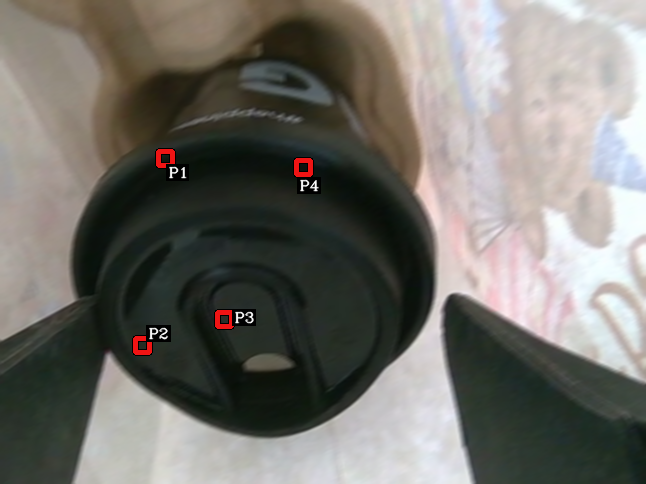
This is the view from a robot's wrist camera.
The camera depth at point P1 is 0.130 m.
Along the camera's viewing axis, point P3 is 0.139 m out.
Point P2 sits 0.142 m from the camera.
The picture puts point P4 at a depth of 0.132 m.
